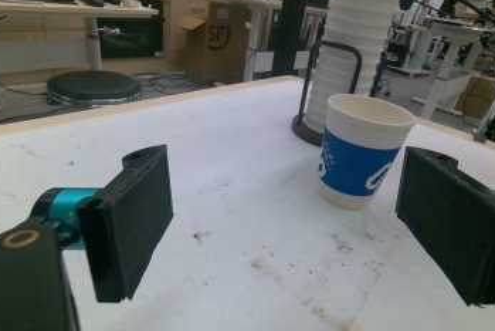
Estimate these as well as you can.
will need to grip the cup, how wide is it
I need it in meters.
0.06

